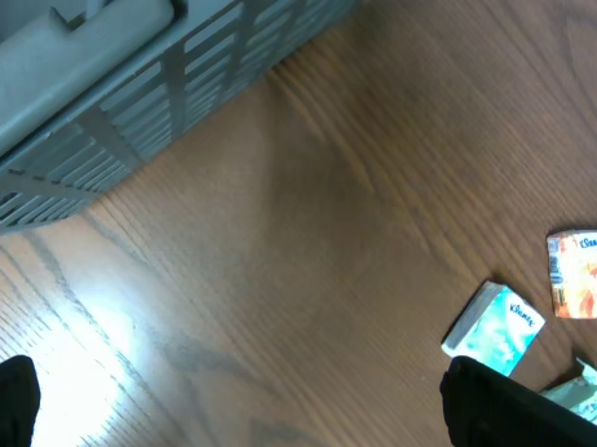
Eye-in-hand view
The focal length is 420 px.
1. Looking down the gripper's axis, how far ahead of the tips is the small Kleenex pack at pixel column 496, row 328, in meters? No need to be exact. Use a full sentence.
Measured along the approach axis, the fingertips are short of the small Kleenex pack at pixel column 496, row 328 by 0.21m.
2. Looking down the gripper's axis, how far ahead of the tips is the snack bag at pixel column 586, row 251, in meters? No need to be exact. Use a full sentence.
Measured along the approach axis, the fingertips are short of the snack bag at pixel column 586, row 251 by 0.24m.
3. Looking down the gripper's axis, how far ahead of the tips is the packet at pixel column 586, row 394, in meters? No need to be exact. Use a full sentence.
Measured along the approach axis, the fingertips are short of the packet at pixel column 586, row 394 by 0.19m.
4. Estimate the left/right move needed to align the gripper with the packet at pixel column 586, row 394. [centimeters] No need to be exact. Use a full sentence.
The sideways correction needed to align the end effector with the packet at pixel column 586, row 394 is 30cm right.
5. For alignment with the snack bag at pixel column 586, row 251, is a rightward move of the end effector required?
yep
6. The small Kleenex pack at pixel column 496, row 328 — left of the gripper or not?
nope
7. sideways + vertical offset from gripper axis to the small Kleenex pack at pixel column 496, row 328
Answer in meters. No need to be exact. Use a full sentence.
The in-plane displacement from the gripper axis to the small Kleenex pack at pixel column 496, row 328 amounts to 0.22m right and 0.15m down.
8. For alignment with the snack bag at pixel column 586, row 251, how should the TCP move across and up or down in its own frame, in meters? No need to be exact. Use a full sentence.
To line the gripper up with the snack bag at pixel column 586, row 251 in its own frame, it should move 0.30m right and 0.10m down.
